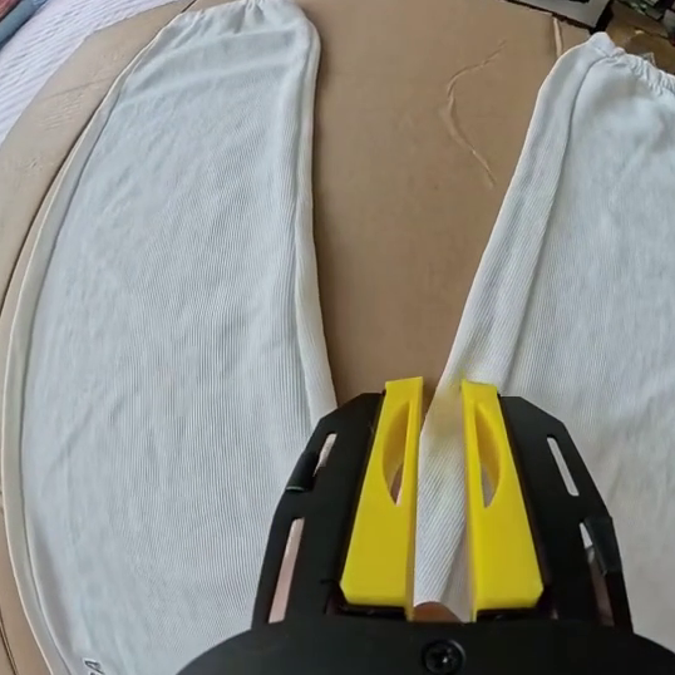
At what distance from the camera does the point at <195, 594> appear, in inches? 8.7 inches
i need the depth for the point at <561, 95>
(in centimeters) 28.2 centimeters
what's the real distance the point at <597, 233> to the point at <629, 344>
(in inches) 4.0 inches
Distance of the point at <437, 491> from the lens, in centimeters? 21.8 centimeters
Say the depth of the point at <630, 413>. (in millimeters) 209 millimeters
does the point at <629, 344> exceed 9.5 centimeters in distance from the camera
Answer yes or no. yes
